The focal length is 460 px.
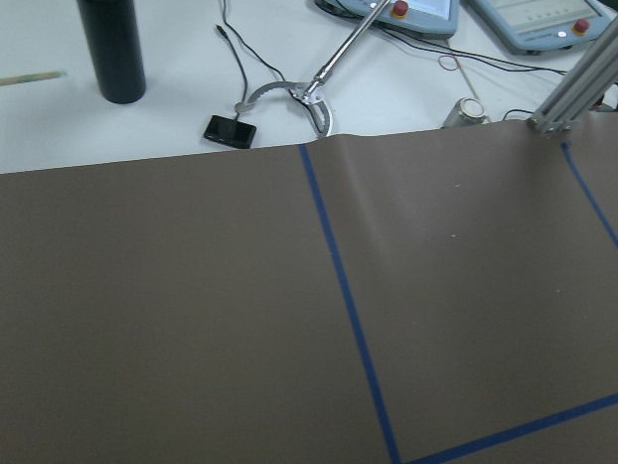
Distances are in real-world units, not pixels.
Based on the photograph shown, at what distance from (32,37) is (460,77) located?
768 mm

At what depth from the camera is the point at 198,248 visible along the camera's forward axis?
1.688 feet

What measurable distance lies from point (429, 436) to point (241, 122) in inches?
20.56

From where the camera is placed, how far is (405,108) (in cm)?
83.4

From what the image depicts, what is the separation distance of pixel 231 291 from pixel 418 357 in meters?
0.21

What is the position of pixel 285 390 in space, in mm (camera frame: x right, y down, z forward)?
(-23, 158, 457)

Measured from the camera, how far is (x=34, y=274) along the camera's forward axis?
47.0cm

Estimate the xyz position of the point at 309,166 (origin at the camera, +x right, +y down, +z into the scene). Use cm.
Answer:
(0.1, -8.5, 59.7)

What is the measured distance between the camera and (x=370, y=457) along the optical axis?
440 millimetres

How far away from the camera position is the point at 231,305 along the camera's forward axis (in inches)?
19.28

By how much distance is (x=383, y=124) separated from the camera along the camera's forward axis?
2.644 ft

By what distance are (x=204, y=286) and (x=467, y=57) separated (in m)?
0.74

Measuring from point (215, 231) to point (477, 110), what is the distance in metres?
0.54

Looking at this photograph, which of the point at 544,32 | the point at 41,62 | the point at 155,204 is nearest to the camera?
the point at 155,204

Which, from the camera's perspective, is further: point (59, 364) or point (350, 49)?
point (350, 49)

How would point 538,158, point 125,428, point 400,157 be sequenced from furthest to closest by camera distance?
point 538,158 → point 400,157 → point 125,428

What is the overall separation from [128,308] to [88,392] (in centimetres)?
8.6

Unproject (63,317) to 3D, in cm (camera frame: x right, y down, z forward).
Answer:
(-24.3, 8.4, 45.5)

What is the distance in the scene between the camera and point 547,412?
0.49 m

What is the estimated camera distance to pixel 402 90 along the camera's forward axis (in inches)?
33.61

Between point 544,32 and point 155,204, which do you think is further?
point 544,32

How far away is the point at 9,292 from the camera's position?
458 mm

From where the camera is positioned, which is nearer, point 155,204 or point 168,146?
point 155,204
